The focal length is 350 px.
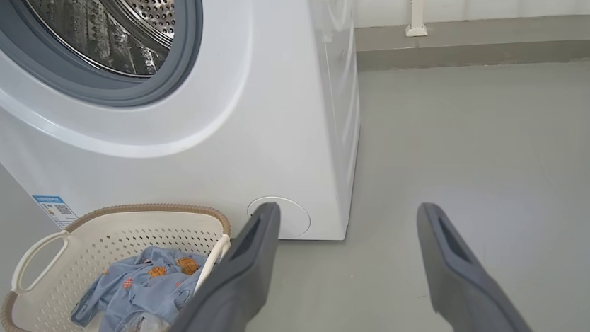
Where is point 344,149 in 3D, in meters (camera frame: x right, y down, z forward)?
(0.080, -0.027, 0.567)

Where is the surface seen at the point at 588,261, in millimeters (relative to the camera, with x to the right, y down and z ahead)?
(437, 144, 475)

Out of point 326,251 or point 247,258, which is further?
point 326,251

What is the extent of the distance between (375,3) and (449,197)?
0.778 metres

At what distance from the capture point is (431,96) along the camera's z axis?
3.061ft

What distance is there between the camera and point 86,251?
1.929 ft

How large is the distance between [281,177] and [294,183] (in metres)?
0.021

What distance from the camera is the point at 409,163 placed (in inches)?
28.74

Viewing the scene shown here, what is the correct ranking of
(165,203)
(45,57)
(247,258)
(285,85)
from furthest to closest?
(165,203) → (45,57) → (285,85) → (247,258)

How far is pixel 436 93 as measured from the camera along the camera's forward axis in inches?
37.32

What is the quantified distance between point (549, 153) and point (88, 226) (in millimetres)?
860

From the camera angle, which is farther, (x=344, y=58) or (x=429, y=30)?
(x=429, y=30)

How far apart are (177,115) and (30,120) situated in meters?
0.228

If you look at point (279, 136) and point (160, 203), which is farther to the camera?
point (160, 203)

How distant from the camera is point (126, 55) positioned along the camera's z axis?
59.7cm

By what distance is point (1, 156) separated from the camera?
61.6 centimetres

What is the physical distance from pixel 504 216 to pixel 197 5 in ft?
1.859

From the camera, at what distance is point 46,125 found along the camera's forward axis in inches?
21.75

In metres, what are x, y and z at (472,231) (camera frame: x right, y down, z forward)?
(0.297, 0.110, 0.561)

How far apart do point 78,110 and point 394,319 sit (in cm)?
53.7

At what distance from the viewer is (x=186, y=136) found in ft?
1.710

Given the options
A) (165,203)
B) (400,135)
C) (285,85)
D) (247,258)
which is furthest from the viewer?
(400,135)

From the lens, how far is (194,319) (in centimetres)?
6.5
